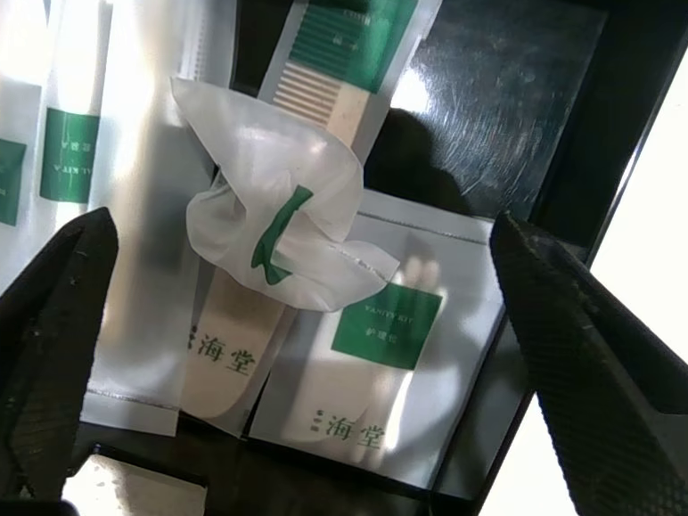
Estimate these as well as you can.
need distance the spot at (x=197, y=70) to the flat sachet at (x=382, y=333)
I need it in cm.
I'd say 10.1 cm.
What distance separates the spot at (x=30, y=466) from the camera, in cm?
Its depth is about 7.6 cm.
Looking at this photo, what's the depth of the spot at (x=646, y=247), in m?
Maybe 0.212 m.
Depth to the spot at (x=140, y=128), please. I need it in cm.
17.3 cm from the camera.
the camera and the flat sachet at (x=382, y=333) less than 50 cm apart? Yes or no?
Yes
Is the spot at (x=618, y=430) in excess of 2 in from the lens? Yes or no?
Yes
